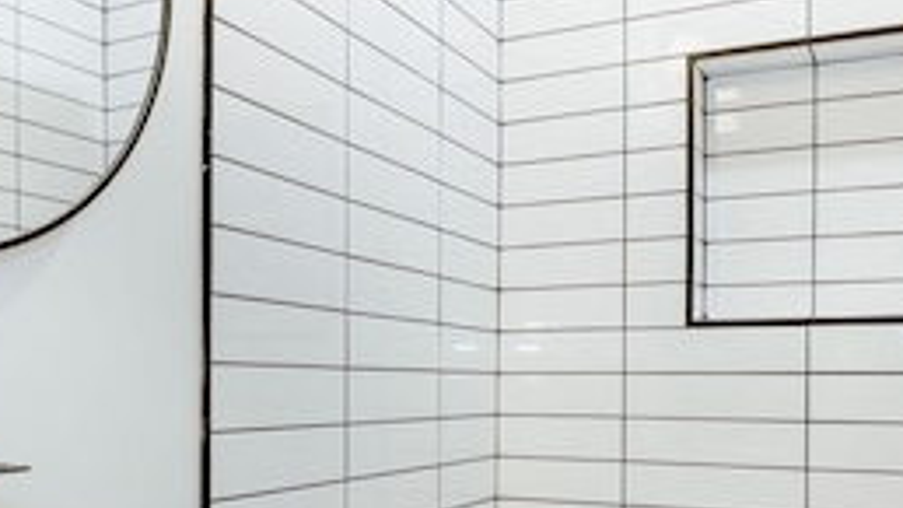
1. The recessed tile niche — depth? Report lengths in m.
1.70 m
